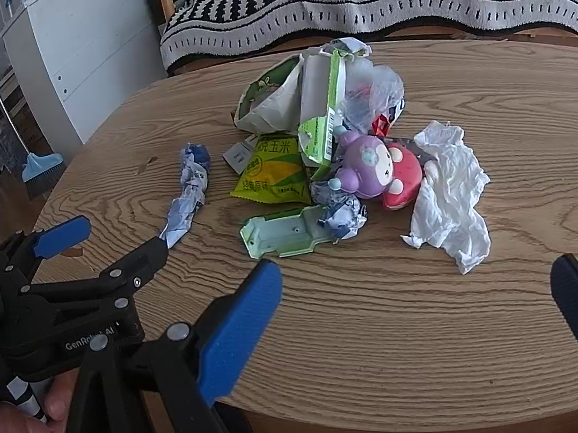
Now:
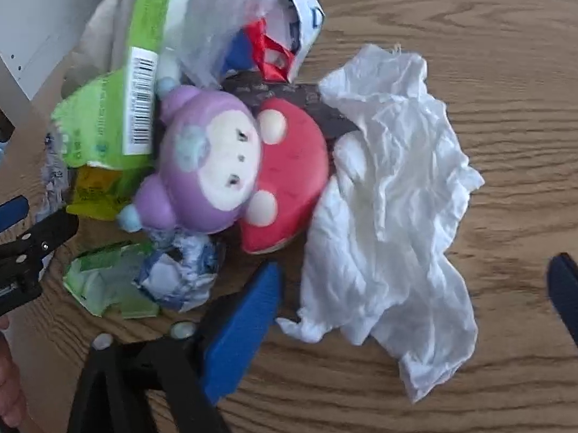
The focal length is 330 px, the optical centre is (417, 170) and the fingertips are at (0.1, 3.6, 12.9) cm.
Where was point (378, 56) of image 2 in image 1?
[439, 126]
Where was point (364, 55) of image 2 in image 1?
[432, 126]
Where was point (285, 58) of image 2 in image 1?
[385, 124]
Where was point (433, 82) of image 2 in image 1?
[465, 139]
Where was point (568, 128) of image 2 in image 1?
[536, 163]
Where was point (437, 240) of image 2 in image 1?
[471, 201]
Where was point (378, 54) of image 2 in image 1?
[438, 126]
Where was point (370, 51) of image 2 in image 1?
[434, 124]
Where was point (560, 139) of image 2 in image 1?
[530, 168]
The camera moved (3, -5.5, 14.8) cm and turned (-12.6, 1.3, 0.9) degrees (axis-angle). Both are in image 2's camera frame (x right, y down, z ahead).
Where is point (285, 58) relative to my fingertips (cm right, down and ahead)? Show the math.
In image 1: (385, 124)
Lens distortion: too large to triangulate
Depth ≈ 15.6 cm
Right of the camera ≈ -6.9 cm
Down from the camera ≈ -5.9 cm
Offset = (right, down, depth) - fingertips = (-6.9, -5.9, 15.6) - (0.1, 3.6, 12.9) = (-7.0, -9.5, 2.7) cm
Between the fingers? no
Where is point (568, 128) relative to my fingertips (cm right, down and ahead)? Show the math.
In image 1: (536, 163)
Lens distortion: too large to triangulate
Depth ≈ 15.7 cm
Right of the camera ≈ 7.8 cm
Down from the camera ≈ -2.2 cm
Offset = (right, down, depth) - fingertips = (7.8, -2.2, 15.7) - (0.1, 3.6, 12.9) = (7.7, -5.8, 2.8) cm
Between the fingers? no
